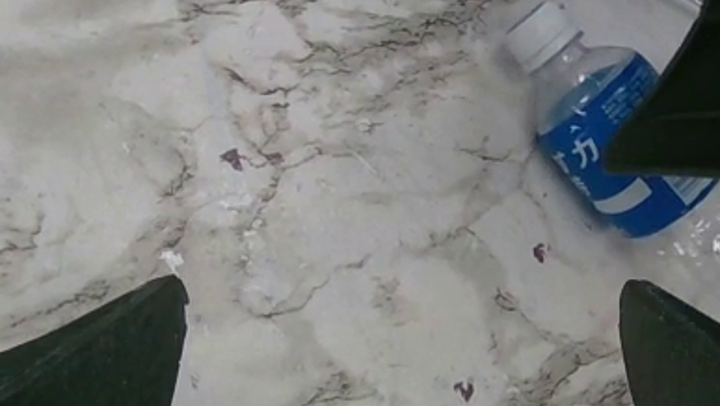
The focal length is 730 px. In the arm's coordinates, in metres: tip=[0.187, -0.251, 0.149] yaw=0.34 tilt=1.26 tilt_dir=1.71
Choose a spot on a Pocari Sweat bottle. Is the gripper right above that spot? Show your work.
Pocari Sweat bottle: pixel (719, 252)
Where the gripper would land: (209, 362)
Error right in the image ≈ 0.290 m
Error up in the image ≈ 0.081 m
Image right, in the arm's axes = (cos(yaw), sin(yaw)) = (cos(0.34), sin(0.34)) = (0.943, 0.333)
Image up, in the arm's axes = (-sin(yaw), cos(yaw)) = (-0.333, 0.943)
Move = error right * image right + error up * image up = 0.290 * (0.943, 0.333) + 0.081 * (-0.333, 0.943) = (0.246, 0.173) m
Target = tip + move = (0.187, -0.251) + (0.246, 0.173) = (0.433, -0.078) m
Length of the move = sqrt(0.246^2 + 0.173^2) = 0.301 m
Lined up (within 0.02 m)? 0.301 >= 0.02, so no
